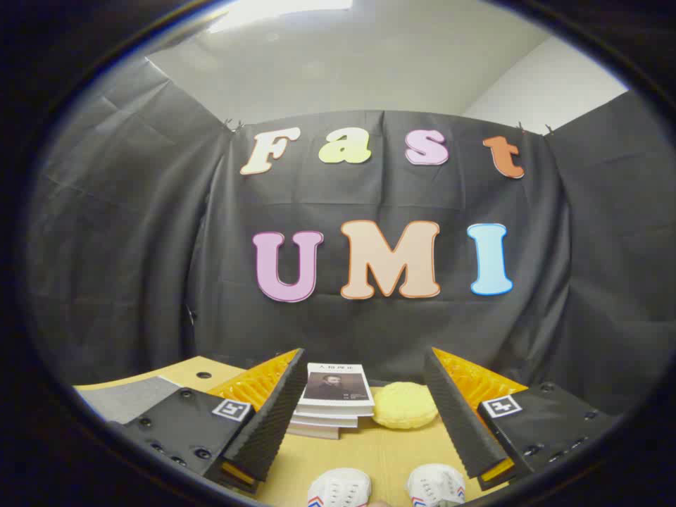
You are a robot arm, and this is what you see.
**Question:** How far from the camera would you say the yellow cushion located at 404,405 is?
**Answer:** 38.1 centimetres

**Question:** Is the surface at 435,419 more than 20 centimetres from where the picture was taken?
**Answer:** Yes

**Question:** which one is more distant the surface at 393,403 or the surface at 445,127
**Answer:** The surface at 445,127

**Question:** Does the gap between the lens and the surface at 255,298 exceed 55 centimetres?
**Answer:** Yes

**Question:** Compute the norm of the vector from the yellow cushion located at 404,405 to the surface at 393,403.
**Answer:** 2.4 centimetres

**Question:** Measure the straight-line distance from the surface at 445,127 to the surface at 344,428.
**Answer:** 134.6 centimetres

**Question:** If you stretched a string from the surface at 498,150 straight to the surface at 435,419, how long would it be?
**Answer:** 121.1 centimetres

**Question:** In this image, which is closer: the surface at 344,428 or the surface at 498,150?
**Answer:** The surface at 344,428

